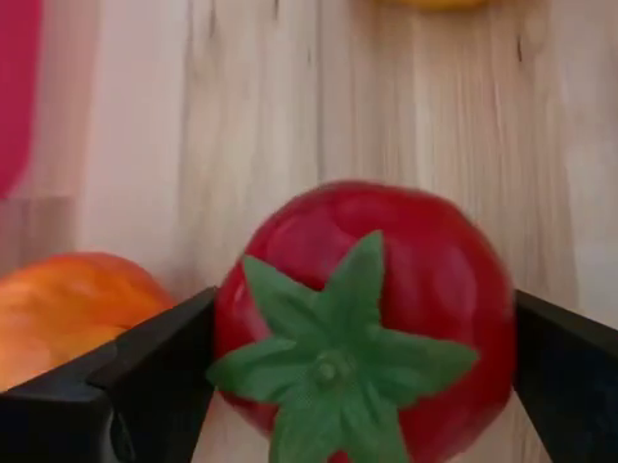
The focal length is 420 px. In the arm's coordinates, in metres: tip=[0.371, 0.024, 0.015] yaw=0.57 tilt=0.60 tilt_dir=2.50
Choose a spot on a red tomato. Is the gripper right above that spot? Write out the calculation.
Red tomato: pixel (394, 272)
Spot straight below the gripper: (359, 308)
Error right in the image: about 0.012 m
Error up in the image: about 0.005 m
Image right, in the arm's axes = (cos(yaw), sin(yaw)) = (cos(0.57), sin(0.57)) = (0.842, 0.540)
Image up, in the arm's axes = (-sin(yaw), cos(yaw)) = (-0.540, 0.842)
Move = error right * image right + error up * image up = 0.012 * (0.842, 0.540) + 0.005 * (-0.540, 0.842) = (0.007, 0.011) m
Target = tip + move = (0.371, 0.024) + (0.007, 0.011) = (0.378, 0.035) m
Length of the move = sqrt(0.007^2 + 0.011^2) = 0.013 m
Lined up (within 0.02 m)? 0.013 < 0.02, so yes
